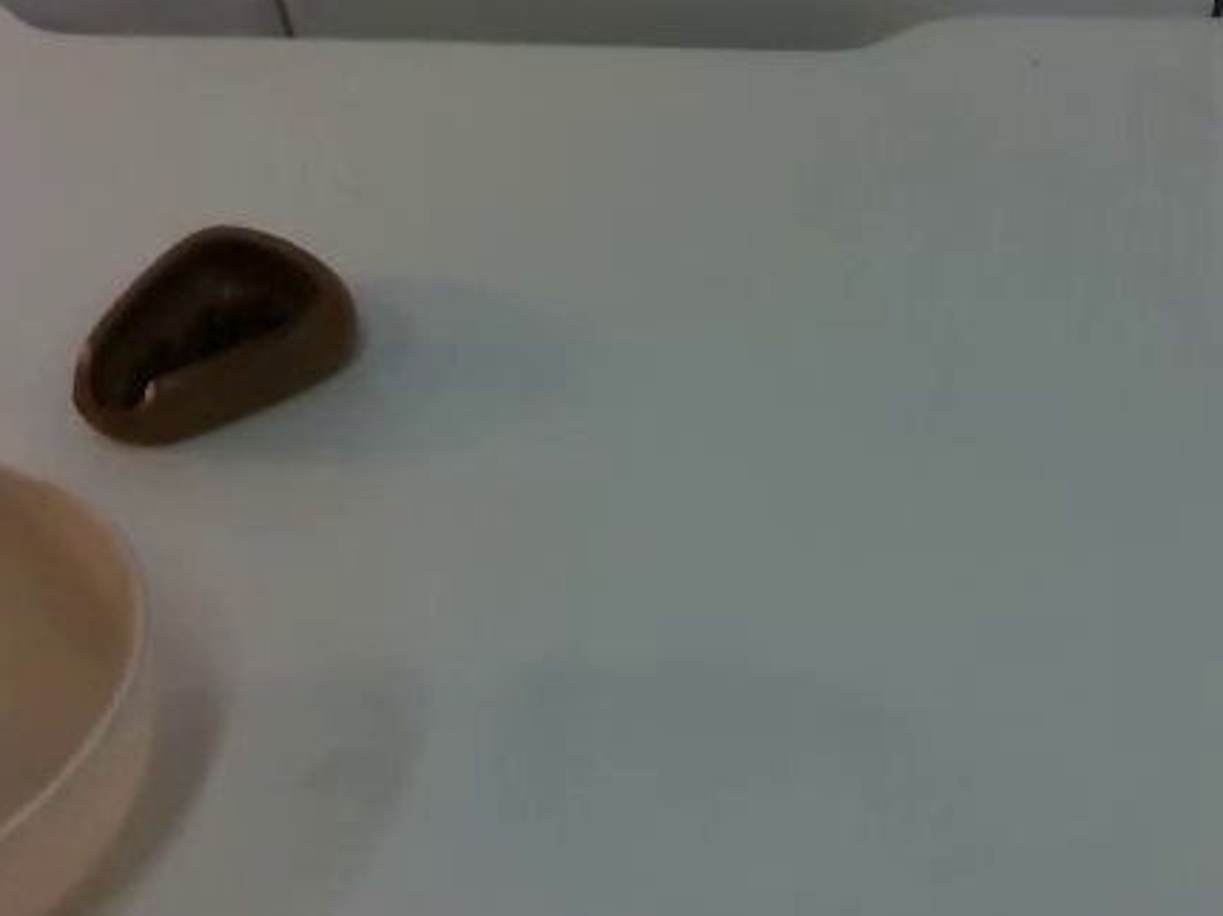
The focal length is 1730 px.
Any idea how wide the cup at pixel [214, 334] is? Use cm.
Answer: 6.1 cm
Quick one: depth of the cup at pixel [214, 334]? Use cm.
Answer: 57.7 cm
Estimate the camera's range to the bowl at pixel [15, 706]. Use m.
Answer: 0.496 m
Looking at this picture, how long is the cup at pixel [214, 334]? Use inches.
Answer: 3.6 in
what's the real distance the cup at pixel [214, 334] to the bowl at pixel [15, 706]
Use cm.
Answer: 14.8 cm
